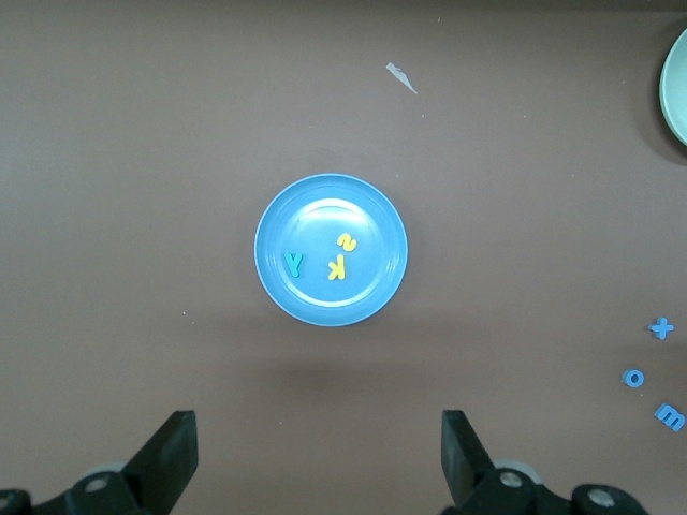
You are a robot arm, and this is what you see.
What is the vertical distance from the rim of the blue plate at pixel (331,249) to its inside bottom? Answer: 0.6in.
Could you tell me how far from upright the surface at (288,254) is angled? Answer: 84°.
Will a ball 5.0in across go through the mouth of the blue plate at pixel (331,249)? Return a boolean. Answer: True
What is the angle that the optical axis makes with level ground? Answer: 87°.
